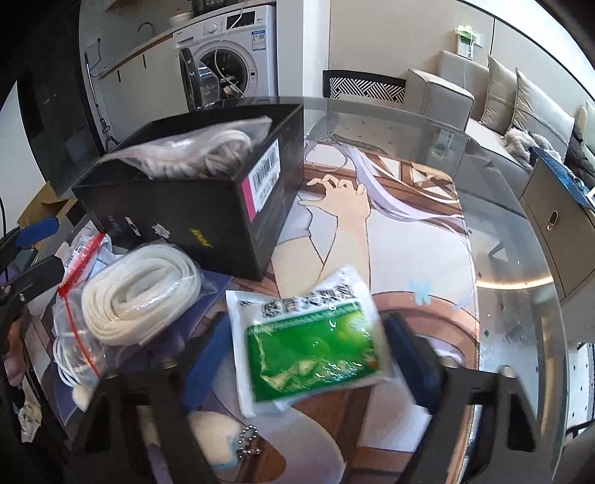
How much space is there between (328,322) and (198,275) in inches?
3.05

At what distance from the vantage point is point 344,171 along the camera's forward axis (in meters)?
0.216

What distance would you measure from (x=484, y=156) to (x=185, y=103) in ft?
5.312

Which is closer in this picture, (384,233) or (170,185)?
(170,185)

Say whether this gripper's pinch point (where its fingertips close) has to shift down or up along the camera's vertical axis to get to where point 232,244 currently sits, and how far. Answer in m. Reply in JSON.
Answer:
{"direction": "up", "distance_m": 0.043}

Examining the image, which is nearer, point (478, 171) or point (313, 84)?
point (478, 171)

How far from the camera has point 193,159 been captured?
85mm

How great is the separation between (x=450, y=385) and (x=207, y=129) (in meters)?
0.146

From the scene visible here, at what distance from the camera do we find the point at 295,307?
120 millimetres

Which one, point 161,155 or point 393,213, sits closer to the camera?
point 161,155

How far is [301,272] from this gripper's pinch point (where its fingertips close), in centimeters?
3.1

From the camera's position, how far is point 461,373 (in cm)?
6.1

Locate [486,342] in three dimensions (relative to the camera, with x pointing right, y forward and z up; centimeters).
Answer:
(11.7, 10.8, -5.6)

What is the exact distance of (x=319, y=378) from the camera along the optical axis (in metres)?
0.100

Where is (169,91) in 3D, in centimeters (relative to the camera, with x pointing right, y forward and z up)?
(-93.4, 100.6, 111.4)

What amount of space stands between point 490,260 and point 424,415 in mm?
139

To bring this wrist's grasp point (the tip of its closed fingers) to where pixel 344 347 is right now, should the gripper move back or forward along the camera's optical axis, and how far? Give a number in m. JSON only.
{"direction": "back", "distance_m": 0.021}

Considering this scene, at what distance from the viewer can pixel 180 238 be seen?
121mm

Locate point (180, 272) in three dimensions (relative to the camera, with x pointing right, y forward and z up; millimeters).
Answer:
(-72, 114, -9)

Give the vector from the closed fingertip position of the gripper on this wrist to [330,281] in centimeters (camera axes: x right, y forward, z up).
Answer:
(1.2, 0.8, 2.2)

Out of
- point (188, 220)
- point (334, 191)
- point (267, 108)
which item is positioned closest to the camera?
point (188, 220)

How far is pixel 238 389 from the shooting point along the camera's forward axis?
9.7cm

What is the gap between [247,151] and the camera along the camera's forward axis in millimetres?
92

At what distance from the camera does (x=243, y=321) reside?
0.114 meters

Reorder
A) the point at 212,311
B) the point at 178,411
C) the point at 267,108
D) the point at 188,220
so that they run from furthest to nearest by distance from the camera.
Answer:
the point at 267,108 > the point at 212,311 > the point at 188,220 > the point at 178,411

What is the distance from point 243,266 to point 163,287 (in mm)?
48

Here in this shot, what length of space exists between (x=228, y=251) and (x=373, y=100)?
1.564m
